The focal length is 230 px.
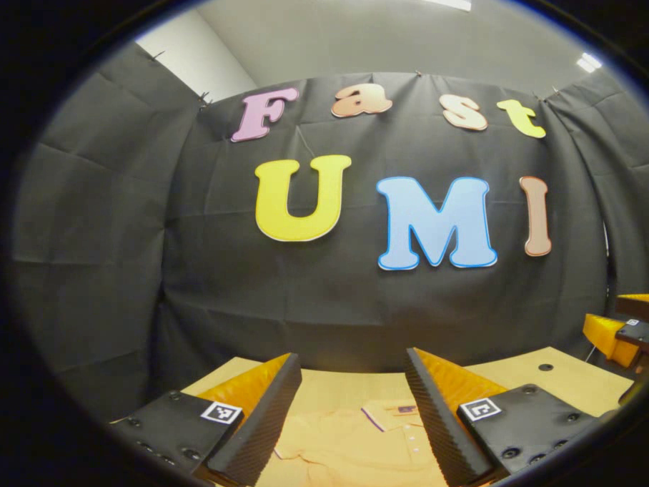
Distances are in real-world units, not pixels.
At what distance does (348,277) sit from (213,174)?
2.290 feet

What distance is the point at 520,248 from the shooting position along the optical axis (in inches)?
20.68

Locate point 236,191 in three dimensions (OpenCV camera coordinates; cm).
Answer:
(-32.4, -21.6, 77.6)

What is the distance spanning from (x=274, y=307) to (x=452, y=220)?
2.072ft

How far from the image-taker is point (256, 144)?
78.8cm

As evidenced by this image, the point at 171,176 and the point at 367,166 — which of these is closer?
the point at 367,166

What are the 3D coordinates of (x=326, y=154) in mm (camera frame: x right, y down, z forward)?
(-1, -336, 713)

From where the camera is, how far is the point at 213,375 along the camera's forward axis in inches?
21.39

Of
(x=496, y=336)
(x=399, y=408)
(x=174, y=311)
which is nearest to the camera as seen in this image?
(x=399, y=408)

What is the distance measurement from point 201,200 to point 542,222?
1240 mm

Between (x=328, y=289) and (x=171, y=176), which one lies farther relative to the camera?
(x=171, y=176)

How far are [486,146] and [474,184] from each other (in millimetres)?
201

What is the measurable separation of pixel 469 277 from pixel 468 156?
44.9cm

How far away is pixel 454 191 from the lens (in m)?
0.596

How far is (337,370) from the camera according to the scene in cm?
62.8

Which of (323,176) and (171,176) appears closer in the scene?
(323,176)

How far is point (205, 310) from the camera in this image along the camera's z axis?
2.464 feet

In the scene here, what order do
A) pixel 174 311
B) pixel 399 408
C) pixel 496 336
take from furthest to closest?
pixel 174 311 > pixel 496 336 > pixel 399 408

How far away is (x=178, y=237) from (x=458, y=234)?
1.019 meters

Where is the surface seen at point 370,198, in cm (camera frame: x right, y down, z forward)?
(13.6, -15.5, 66.5)

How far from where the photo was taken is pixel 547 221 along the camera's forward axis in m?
0.477

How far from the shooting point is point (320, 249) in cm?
68.5

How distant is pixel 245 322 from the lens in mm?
716
